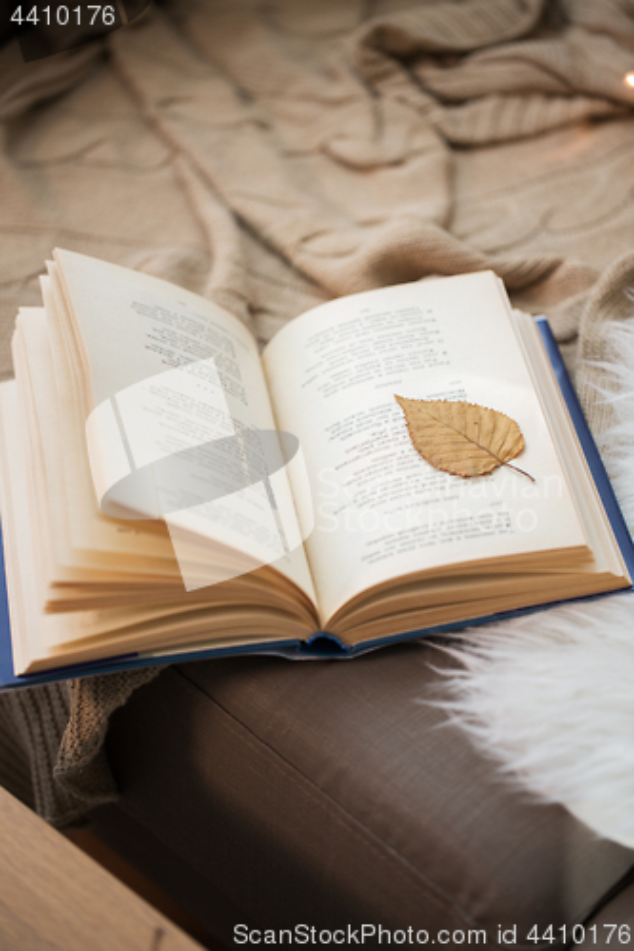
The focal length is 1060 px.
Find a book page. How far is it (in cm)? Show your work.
Position in the image: (379, 451)
Opposite edges: (360, 295), (478, 569)
Size in pixels = sqrt((478 - 360)**2 + (569 - 295)**2) = 298 px
Physical size ~ 16.0 cm
Depth = focal length * physical size / size in pixels = 1060 * 16.0 / 298 = 56.9 cm
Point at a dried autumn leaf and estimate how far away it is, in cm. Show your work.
Position in the image: (461, 436)
Opposite edges: (395, 398), (532, 476)
Size in pixels = sqrt((532 - 395)**2 + (476 - 398)**2) = 158 px
Physical size ~ 8.3 cm
Depth = focal length * physical size / size in pixels = 1060 * 8.3 / 158 = 55.7 cm
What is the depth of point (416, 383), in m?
0.579
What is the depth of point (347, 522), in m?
0.544
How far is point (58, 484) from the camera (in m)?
0.506
